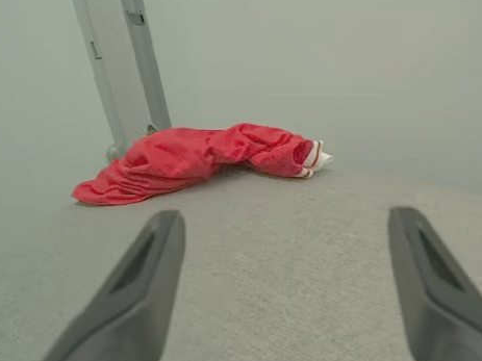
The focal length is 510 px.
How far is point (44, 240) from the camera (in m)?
0.503
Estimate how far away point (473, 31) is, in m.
0.679
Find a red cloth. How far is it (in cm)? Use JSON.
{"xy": [173, 157], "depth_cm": 53.8}
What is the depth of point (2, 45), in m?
0.880
